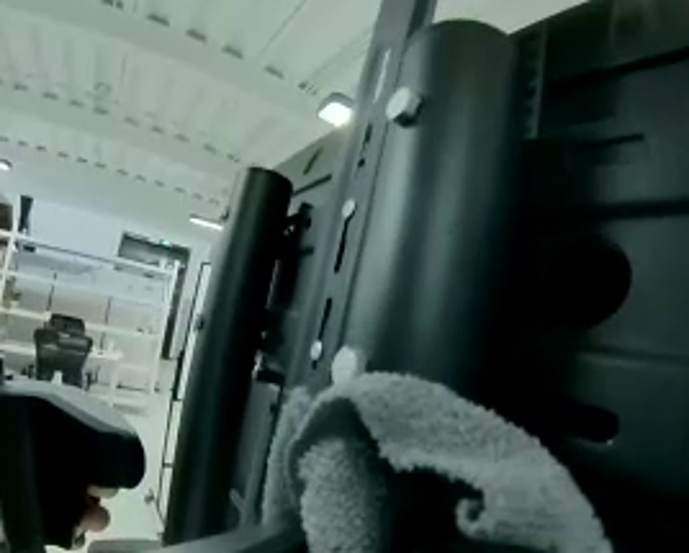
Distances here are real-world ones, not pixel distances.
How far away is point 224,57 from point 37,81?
71.35 inches

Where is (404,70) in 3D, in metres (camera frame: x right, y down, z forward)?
(0.022, -0.078, 0.139)

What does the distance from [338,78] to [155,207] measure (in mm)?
3416

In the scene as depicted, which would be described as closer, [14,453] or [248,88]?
[14,453]

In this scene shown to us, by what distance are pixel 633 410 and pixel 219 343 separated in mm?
267

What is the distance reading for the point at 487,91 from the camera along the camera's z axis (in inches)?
4.77

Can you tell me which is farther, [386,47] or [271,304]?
[271,304]

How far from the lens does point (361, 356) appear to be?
12.0 centimetres

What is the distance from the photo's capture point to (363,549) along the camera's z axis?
0.079m

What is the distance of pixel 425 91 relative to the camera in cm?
12.5

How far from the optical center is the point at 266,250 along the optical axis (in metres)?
0.307

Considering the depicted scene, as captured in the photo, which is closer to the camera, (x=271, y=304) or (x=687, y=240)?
(x=687, y=240)

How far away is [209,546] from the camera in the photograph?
74 millimetres

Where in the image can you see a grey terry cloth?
[420, 446]

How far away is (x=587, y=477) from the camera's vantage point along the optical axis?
9.7cm

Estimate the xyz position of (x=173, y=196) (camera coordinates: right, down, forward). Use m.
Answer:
(-2.200, -1.062, 4.827)

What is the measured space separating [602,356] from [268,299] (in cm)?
25.7

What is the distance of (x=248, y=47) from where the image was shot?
2124 mm
